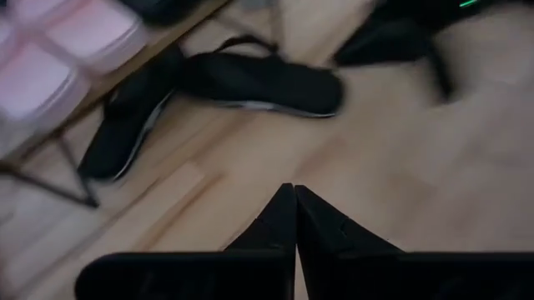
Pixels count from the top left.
> Of the two, the thin black flip-flop at pixel (259, 83) and the strap at pixel (247, 38), which one is farther back?
The strap.
> How distant is the strap at pixel (247, 38) from the thin black flip-flop at pixel (259, 83) (centimetres)?
13.9cm.
> Need the thin black flip-flop at pixel (259, 83)'s length. Report lengths in centimetres.
27.0cm.
